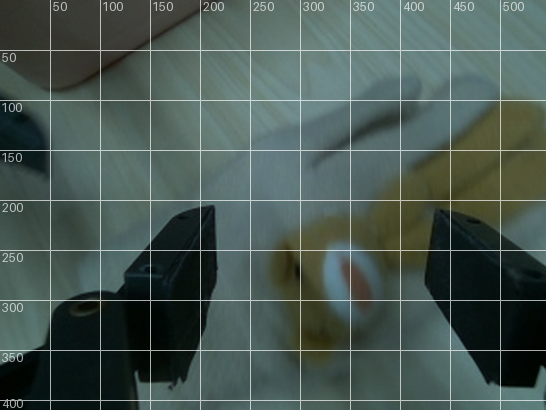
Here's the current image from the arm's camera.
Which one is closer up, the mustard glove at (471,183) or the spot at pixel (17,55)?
mustard glove at (471,183)
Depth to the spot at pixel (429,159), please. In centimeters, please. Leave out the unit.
14.8
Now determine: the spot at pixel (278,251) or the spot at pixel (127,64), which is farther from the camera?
spot at pixel (127,64)
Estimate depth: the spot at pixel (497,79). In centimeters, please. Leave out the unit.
18.6
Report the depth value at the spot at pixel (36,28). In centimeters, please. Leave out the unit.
17.4
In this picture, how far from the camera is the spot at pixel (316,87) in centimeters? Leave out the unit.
19.8
